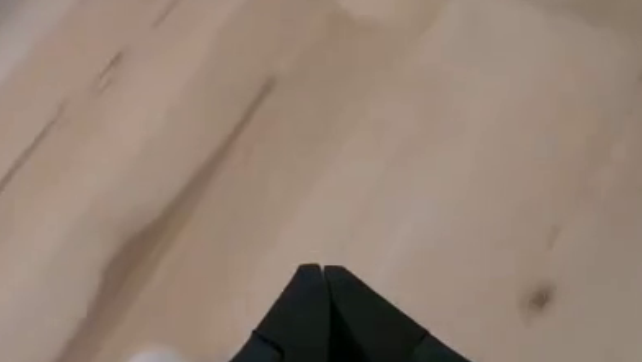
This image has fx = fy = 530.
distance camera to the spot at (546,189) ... 205 mm.
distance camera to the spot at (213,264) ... 202 mm.
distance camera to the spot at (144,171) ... 221 mm.
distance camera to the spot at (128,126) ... 231 mm.
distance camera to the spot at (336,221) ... 205 mm.
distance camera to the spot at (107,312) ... 197 mm.
